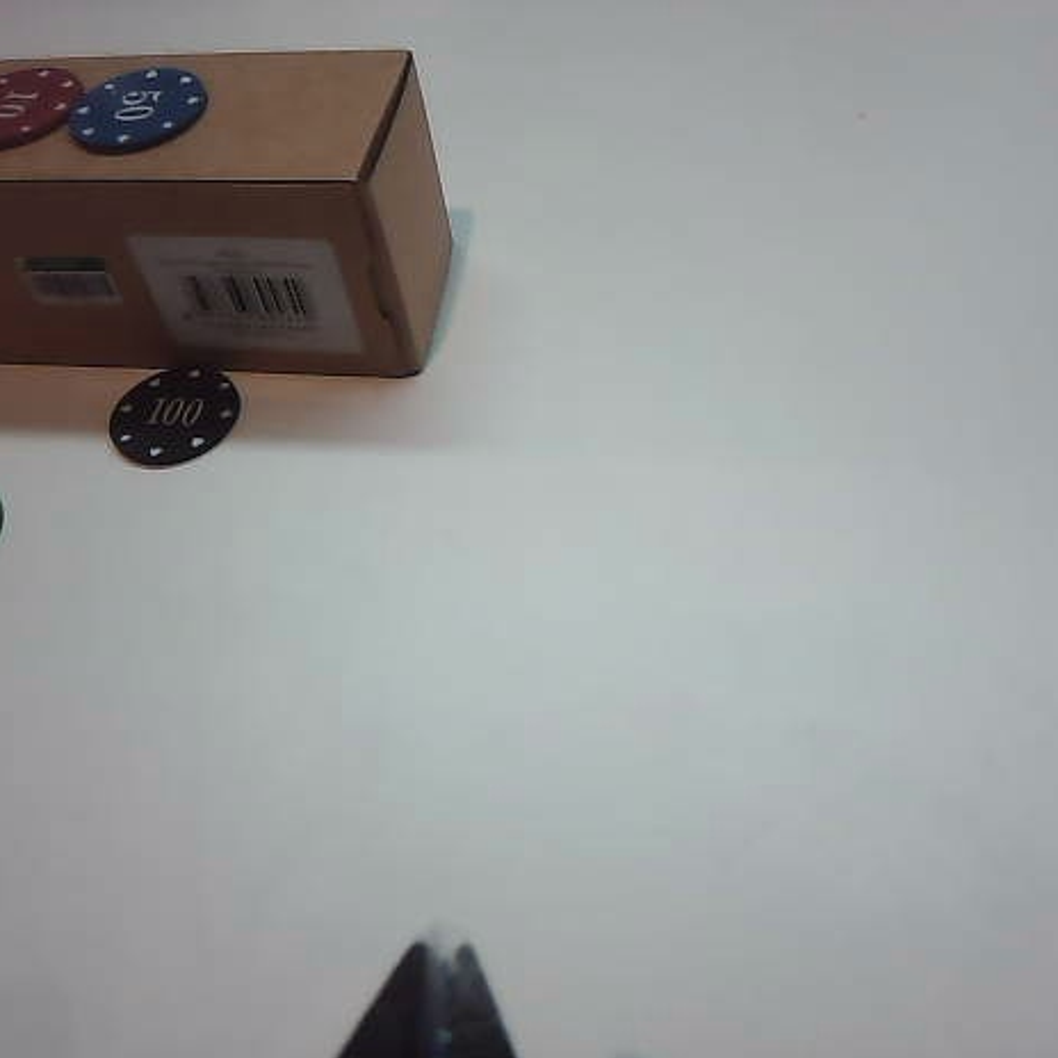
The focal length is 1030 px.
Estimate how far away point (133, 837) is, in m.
0.236
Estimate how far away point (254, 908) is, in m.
0.223
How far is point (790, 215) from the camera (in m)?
0.341
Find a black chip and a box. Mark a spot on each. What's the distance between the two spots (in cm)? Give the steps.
Black chip: at (176, 411), depth ≈ 31.5 cm
Box: at (46, 251), depth ≈ 29.7 cm
Gap in the image plane ≈ 5.3 cm
Depth gap = 31.5 − 29.7 = 1.8 cm
Total distance = √(gap in the image plane² + depth gap²) = √(5.3² + 1.8²) = 5.6 cm
